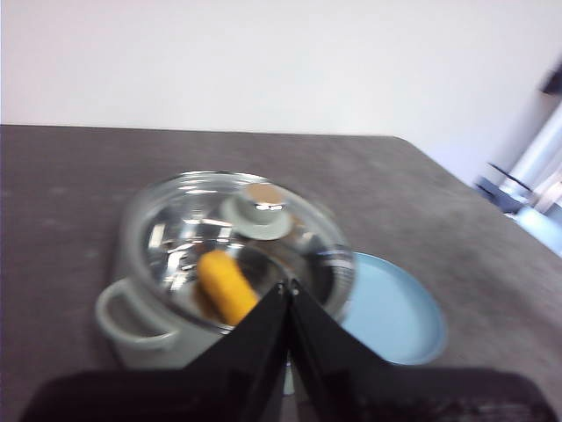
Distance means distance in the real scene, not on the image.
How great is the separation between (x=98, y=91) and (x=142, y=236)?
0.484 m

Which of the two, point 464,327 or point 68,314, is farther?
point 464,327

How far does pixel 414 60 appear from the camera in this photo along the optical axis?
3.501ft

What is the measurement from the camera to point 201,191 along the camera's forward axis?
0.465 metres

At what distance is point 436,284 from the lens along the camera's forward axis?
0.678 meters

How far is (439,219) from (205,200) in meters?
0.590

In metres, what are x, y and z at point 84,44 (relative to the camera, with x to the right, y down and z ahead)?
(-0.340, -0.280, 0.671)

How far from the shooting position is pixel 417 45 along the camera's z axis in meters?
1.036

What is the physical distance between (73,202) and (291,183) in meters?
0.392

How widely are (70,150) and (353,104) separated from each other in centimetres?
69.4

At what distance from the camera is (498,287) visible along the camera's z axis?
0.727 metres

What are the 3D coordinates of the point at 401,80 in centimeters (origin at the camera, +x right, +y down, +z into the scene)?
(31.3, -35.9, 109.5)

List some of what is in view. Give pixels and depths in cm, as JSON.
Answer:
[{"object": "steamer", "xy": [176, 237], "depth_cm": 45.6}, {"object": "yellow corn", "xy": [226, 285], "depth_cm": 44.5}]

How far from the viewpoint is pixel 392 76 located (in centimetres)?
106.8

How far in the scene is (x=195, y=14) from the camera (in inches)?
28.52

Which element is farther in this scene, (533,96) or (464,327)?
(533,96)

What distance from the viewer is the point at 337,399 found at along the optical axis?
63 mm

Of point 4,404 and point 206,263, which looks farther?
point 206,263
